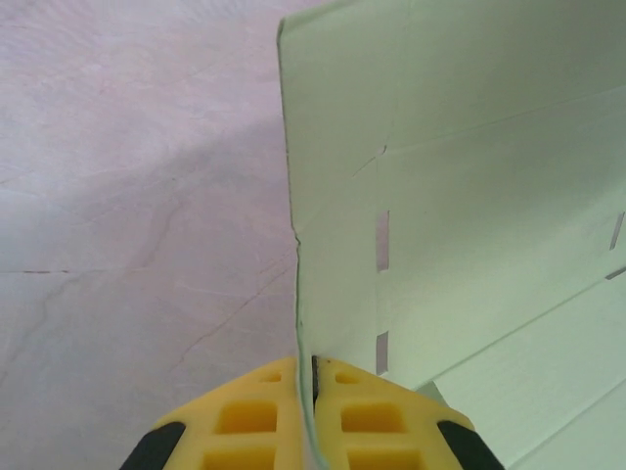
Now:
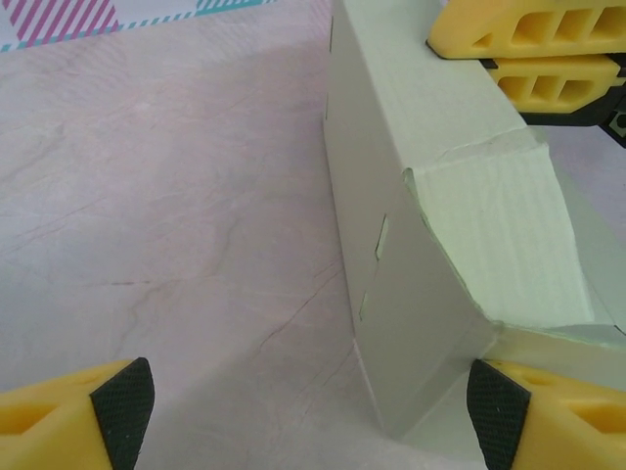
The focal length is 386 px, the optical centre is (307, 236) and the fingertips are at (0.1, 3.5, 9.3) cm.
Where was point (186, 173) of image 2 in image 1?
[130, 147]
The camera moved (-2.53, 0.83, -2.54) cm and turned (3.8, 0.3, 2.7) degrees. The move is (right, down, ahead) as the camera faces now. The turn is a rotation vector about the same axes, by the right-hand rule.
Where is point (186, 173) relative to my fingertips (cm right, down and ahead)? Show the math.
Same point in image 1: (130, 147)
Lens distortion: small
Without the rotation = (130, 147) rotated by (-3.8, -0.3, -2.7) degrees = (126, 182)
Disparity in x = 126 − 186 = -60 px
Pixels from centre = 126 − 307 = -181 px
Depth = (focal length × move right − pixels from centre × move ahead) / disparity = (386 × (-2.53) − (-181) × (-2.54)) / (-60) = (-976.58 − 459.74) / (-60) = -1436.32 / (-60) = 23.9 cm
Right of the camera = (x − centre x) × depth / focal length = (186 − 307) × 23.9 / 386 = -7.5 cm
Down from the camera = (y − centre y) × depth / focal length = (173 − 236) × 23.9 / 386 = -3.9 cm
Offset = (right, down, depth) − fingertips = (-7.5, -3.9, 23.9) − (0.1, 3.5, 9.3) = (-7.6, -7.4, 14.6) cm
Between the fingers? no
